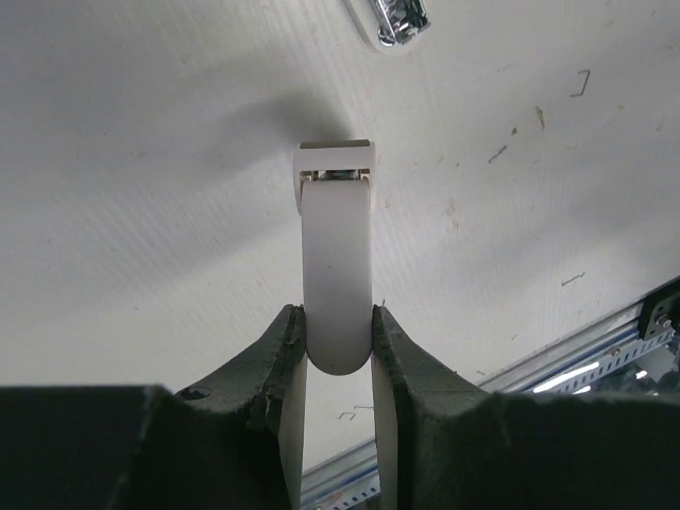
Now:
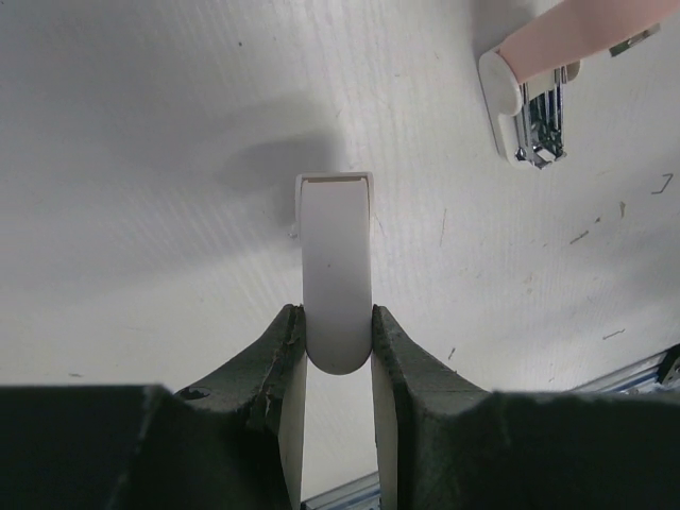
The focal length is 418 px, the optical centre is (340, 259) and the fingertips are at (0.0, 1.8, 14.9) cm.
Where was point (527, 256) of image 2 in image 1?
[440, 179]
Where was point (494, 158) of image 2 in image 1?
[363, 50]
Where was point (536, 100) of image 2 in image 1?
out of view
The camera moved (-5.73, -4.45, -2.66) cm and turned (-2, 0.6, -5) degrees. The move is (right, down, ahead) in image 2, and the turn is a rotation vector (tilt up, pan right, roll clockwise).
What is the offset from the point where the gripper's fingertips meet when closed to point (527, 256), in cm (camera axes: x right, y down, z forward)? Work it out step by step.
In image 1: (440, 179)
Lens distortion: small
Corrected for the turn = (440, 179) rotated by (2, -0.6, 5) degrees = (443, 173)
Parallax in x = 443 - 527 = -84 px
Pixels from centre = 443 - 340 = 103 px
Depth = (focal length · move right - pixels from centre · move ahead) / parallax = (418 · (-5.73) - 103 · (-2.66)) / (-84) = (-2395.14 - (-273.98)) / (-84) = -2121.16 / (-84) = 25.3 cm
Right of the camera = (x - centre x) · depth / focal length = (527 - 340) · 25.3 / 418 = 11.3 cm
Down from the camera = (y - centre y) · depth / focal length = (256 - 259) · 25.3 / 418 = -0.2 cm
From the fingertips = (right, down, depth) - fingertips = (11.3, -0.2, 25.3) - (0.0, 1.8, 14.9) = (11.3, -2.0, 10.4) cm
Between the fingers? no
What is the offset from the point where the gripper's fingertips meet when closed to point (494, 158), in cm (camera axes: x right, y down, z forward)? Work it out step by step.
In image 1: (363, 50)
Lens distortion: small
Corrected for the turn = (363, 50) rotated by (2, -0.6, 5) degrees = (378, 34)
Parallax in y = 34 - 158 = -124 px
Pixels from centre = 34 - 259 = -225 px
Depth = (focal length · move down - pixels from centre · move ahead) / parallax = (418 · (-4.45) - (-225) · (-2.66)) / (-124) = (-1860.1 - 598.5) / (-124) = -2458.6 / (-124) = 19.8 cm
Right of the camera = (x - centre x) · depth / focal length = (494 - 340) · 19.8 / 418 = 7.3 cm
Down from the camera = (y - centre y) · depth / focal length = (158 - 259) · 19.8 / 418 = -4.8 cm
From the fingertips = (right, down, depth) - fingertips = (7.3, -4.8, 19.8) - (0.0, 1.8, 14.9) = (7.3, -6.6, 4.9) cm
Between the fingers? no
